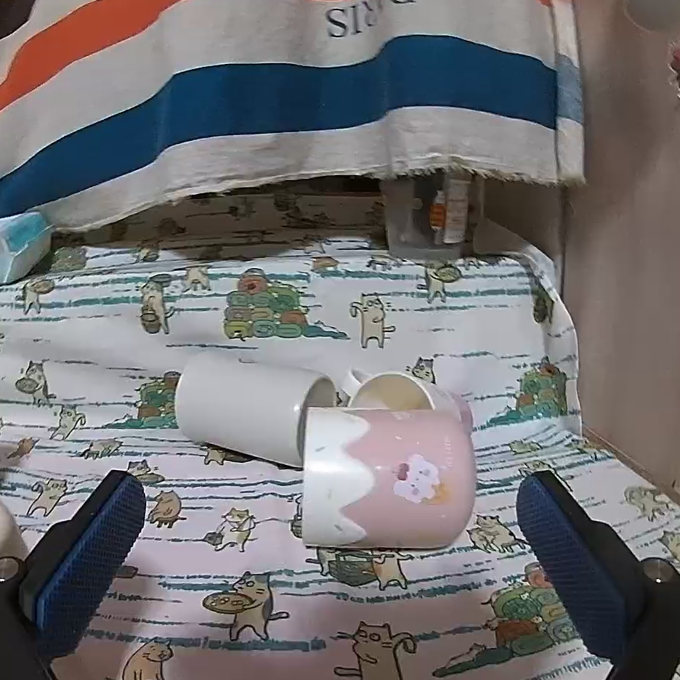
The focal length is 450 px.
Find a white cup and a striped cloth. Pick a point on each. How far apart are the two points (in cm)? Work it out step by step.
White cup: at (229, 403), depth ≈ 33.3 cm
Striped cloth: at (92, 39), depth ≈ 32.8 cm
Gap in the image plane ≈ 39.3 cm
Depth gap = 33.3 - 32.8 = 0.5 cm
Total distance = √(gap in the image plane² + depth gap²) = √(39.3² + 0.5²) = 39.3 cm
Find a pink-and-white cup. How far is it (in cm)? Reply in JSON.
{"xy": [387, 478], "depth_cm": 21.7}
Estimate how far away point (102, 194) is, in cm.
40.4
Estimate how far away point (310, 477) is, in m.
0.217
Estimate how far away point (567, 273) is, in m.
0.414
